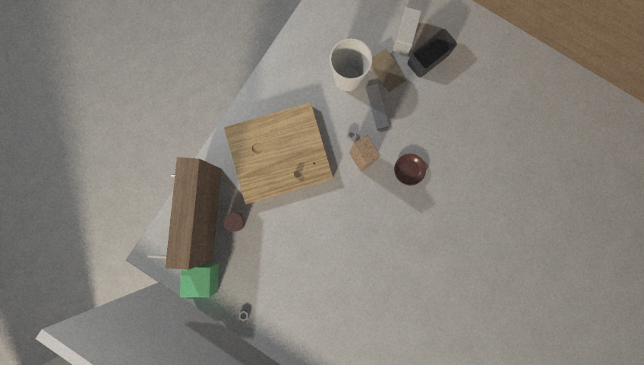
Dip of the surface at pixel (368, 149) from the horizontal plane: 0°
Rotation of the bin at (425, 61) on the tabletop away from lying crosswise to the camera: 39°
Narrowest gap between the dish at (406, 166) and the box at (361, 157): 4.6 cm
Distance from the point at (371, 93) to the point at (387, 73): 5.8 cm
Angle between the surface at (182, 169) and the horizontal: 0°
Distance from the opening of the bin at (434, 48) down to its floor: 4.6 cm
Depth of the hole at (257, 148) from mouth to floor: 0.3 cm
